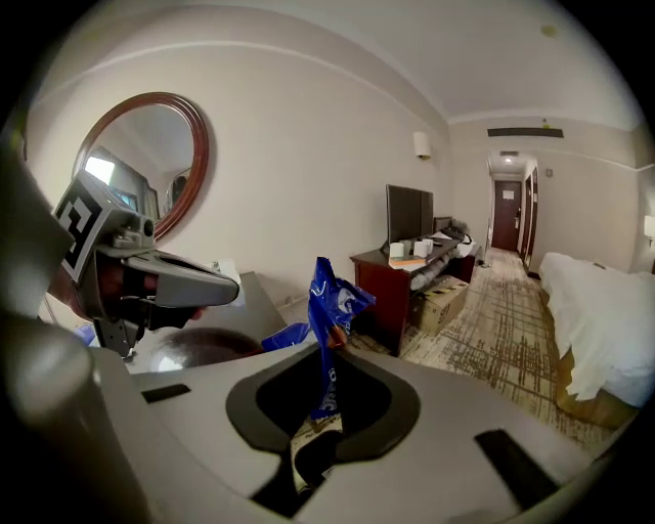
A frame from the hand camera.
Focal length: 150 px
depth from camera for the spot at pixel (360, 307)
10.5 centimetres
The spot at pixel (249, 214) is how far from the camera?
68.4 centimetres
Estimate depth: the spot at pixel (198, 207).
55.0 centimetres
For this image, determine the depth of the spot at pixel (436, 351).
92.0 centimetres
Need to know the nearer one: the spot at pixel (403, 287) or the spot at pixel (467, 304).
The spot at pixel (403, 287)
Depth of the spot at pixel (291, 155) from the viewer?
72.2 centimetres
